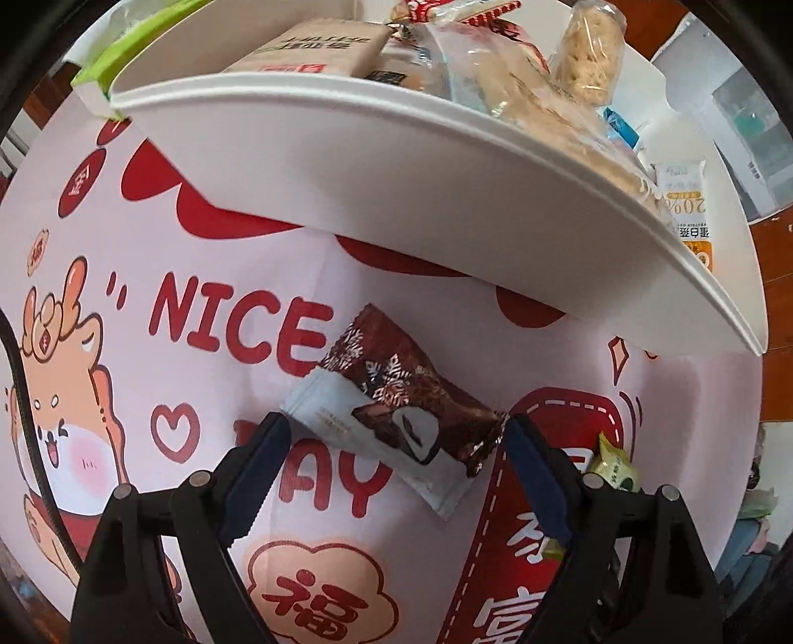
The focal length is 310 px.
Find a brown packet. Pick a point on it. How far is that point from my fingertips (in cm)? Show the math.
Where the fingertips would meet: at (393, 415), depth ≈ 13.1 cm
Brown packet: at (375, 397), depth ≈ 11.1 cm
Forward = object depth - fingertip depth = 11.1 - 13.1 = -2.0 cm
Right of the fingertips ≈ -0.7 cm
Down from the fingertips ≈ -1.2 cm
Distance = √(forward² + right² + down²) = √((-2.0)² + (-0.7)² + (-1.2)²) = 2.4 cm
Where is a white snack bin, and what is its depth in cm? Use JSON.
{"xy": [411, 173], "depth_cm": 7.1}
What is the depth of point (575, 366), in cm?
13.9
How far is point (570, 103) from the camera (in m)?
0.10
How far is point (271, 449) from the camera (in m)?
0.09
